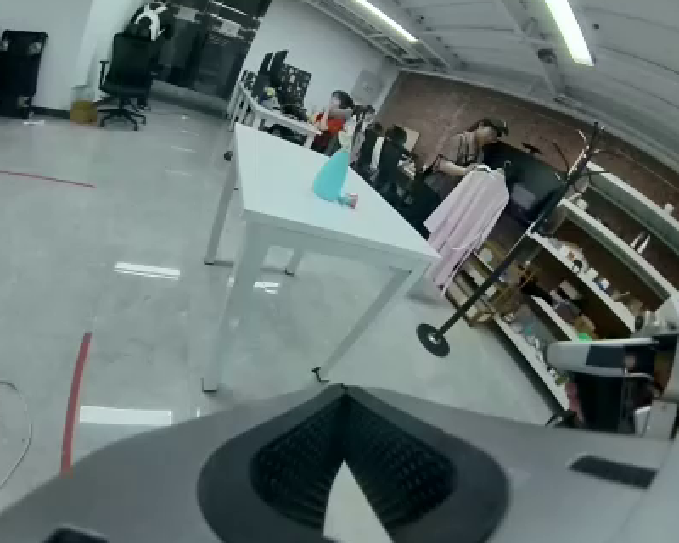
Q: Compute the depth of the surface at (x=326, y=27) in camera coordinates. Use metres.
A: 3.69 metres
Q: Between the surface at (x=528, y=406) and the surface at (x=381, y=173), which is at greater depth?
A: The surface at (x=381, y=173)
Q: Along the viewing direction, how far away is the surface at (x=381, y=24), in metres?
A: 3.36 metres
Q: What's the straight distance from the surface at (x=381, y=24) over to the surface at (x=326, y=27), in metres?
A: 1.06 metres
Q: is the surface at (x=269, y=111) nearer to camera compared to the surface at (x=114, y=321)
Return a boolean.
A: False
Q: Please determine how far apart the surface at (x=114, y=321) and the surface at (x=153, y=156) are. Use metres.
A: 1.89 metres
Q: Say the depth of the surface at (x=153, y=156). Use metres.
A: 1.97 metres
